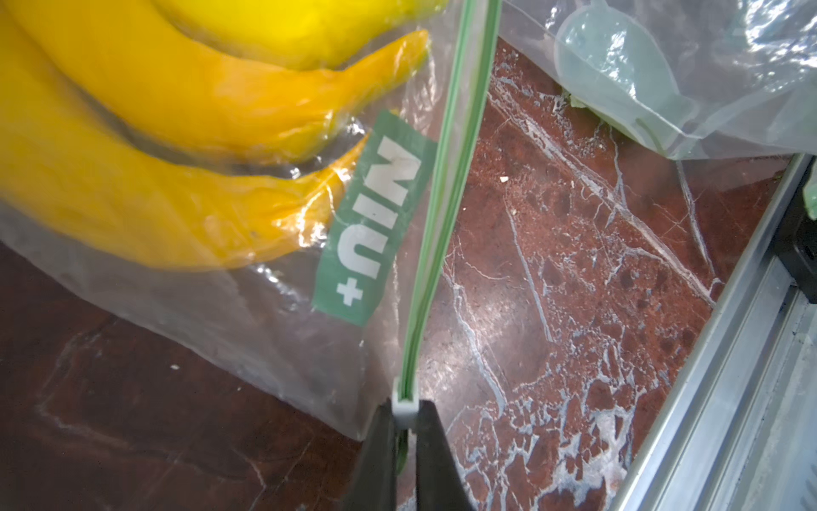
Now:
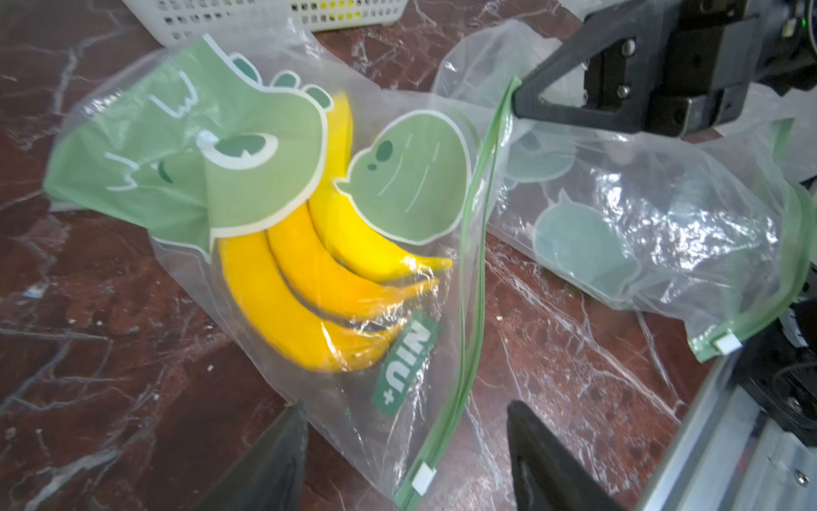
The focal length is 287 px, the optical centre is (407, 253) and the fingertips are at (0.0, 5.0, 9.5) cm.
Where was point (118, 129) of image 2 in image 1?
out of view
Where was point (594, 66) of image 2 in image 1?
out of view
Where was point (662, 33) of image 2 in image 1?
out of view
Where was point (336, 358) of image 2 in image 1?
[221, 239]
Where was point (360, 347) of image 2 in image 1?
[275, 209]
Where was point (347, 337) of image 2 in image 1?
[244, 194]
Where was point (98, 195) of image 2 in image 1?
out of view
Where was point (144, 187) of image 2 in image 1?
out of view
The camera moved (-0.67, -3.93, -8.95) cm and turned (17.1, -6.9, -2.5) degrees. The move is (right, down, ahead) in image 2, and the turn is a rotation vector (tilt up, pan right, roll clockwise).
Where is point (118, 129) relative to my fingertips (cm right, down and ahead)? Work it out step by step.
In image 1: out of view, so can't triangulate
Estimated depth ≈ 17.6 cm
Right of the camera ≈ -17.8 cm
Down from the camera ≈ -7.2 cm
From the fingertips = (right, down, depth) - fingertips = (-17.8, -7.2, 17.6) - (0.0, 5.0, 9.5) = (-17.8, -12.2, 8.1) cm
Would closing now pinch that exact spot? no
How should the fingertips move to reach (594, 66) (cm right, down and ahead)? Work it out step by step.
In image 1: out of view, so can't triangulate
Estimated depth ≈ 18.6 cm
Right of the camera ≈ 12.2 cm
Down from the camera ≈ -11.4 cm
From the fingertips = (right, down, depth) - fingertips = (12.2, -11.4, 18.6) - (0.0, 5.0, 9.5) = (12.2, -16.4, 9.1) cm
Would closing now pinch that exact spot? no
